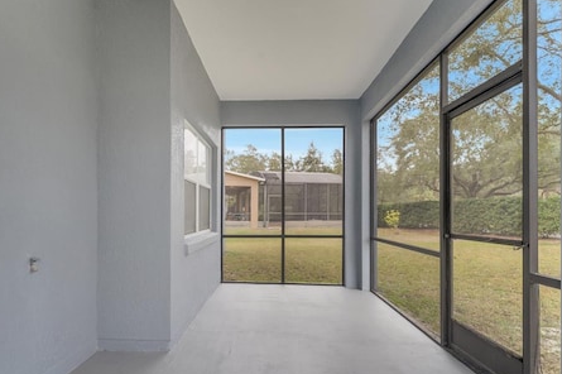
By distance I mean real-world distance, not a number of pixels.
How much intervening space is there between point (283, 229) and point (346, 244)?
1.04m

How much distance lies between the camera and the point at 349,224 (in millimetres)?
4899

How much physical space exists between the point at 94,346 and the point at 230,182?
124 inches

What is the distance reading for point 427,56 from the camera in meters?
2.99

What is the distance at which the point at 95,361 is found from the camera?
2.28 m

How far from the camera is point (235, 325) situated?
3.12 meters

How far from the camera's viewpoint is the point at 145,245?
8.30 feet

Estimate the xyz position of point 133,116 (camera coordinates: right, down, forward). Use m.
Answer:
(-1.25, -0.58, 2.62)

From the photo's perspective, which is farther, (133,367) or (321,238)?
(321,238)

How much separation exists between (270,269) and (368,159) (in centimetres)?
238

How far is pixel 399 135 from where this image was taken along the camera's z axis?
4.05 m

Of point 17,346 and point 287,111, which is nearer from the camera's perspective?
point 17,346

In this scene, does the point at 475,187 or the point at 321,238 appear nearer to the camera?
the point at 475,187

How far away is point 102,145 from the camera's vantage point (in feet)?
8.51

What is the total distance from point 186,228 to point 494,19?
3.27 m

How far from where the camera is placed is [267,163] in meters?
5.37

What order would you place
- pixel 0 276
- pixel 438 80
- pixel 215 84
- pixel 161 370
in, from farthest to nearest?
pixel 215 84 > pixel 438 80 > pixel 161 370 > pixel 0 276

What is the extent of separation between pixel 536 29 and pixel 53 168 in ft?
10.3

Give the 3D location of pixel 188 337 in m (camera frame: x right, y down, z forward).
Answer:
(-0.86, 1.41, 2.77)

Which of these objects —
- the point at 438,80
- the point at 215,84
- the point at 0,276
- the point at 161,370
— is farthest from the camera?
the point at 215,84

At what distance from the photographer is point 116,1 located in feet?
8.79

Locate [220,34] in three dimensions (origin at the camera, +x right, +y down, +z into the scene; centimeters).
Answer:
(-62, -151, 320)

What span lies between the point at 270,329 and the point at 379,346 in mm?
1026
